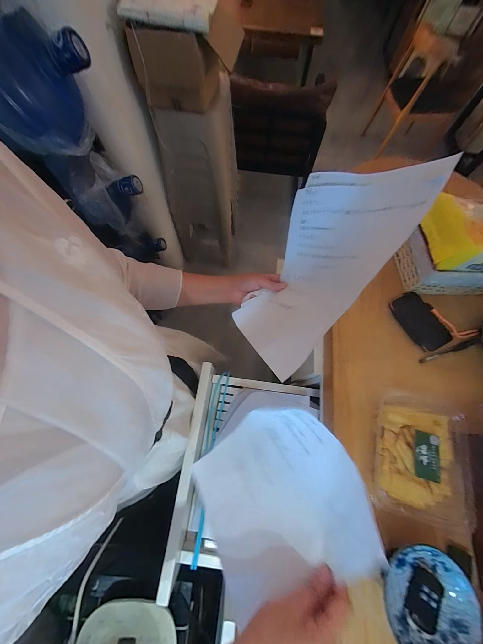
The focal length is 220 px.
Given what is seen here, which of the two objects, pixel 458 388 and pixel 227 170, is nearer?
pixel 458 388

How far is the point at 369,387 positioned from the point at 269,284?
0.903ft

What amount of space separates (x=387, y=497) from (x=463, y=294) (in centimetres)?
46.4

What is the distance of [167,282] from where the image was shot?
0.406m

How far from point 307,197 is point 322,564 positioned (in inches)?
19.29

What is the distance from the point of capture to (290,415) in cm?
31.1

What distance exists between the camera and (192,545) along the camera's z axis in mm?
460

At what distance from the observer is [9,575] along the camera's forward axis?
0.135 m

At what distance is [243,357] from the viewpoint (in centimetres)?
134.7

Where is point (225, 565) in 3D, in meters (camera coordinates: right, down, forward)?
(-0.023, 0.343, 0.309)

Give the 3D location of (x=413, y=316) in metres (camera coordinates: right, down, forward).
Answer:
(0.367, -0.011, 0.467)

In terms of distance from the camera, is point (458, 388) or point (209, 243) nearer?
point (458, 388)

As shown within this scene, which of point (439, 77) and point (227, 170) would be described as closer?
point (227, 170)

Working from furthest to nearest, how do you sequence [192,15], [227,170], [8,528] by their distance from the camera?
[227,170] → [192,15] → [8,528]

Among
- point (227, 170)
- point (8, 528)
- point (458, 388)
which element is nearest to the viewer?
point (8, 528)

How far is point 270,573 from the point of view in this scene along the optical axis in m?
0.279

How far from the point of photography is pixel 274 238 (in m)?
1.799

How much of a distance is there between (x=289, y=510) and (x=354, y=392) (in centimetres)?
22.9

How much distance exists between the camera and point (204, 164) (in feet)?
3.340

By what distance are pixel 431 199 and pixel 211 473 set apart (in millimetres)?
488

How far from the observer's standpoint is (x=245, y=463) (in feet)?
1.165

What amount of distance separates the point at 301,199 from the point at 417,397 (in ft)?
1.352

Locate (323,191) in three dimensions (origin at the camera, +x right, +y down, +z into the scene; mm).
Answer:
(128, -204, 343)
